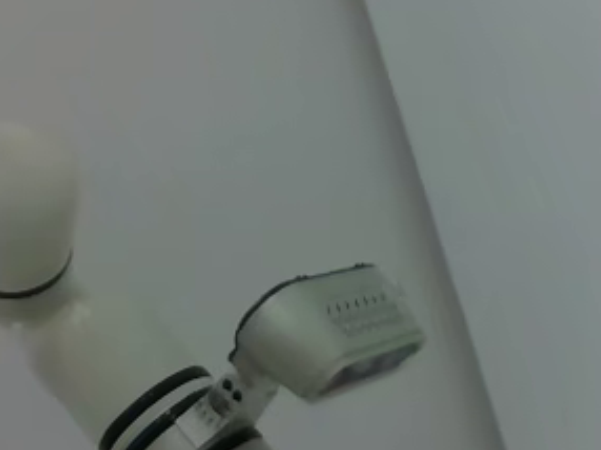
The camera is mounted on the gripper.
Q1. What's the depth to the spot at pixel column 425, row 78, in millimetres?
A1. 993 mm

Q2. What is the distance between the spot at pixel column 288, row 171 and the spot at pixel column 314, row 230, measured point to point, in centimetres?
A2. 4.8 cm

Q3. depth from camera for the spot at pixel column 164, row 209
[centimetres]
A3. 91.6 cm

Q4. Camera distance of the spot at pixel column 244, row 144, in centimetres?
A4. 95.1 cm

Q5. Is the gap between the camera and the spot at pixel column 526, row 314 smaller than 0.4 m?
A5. no

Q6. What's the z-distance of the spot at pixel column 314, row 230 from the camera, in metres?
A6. 0.960 m

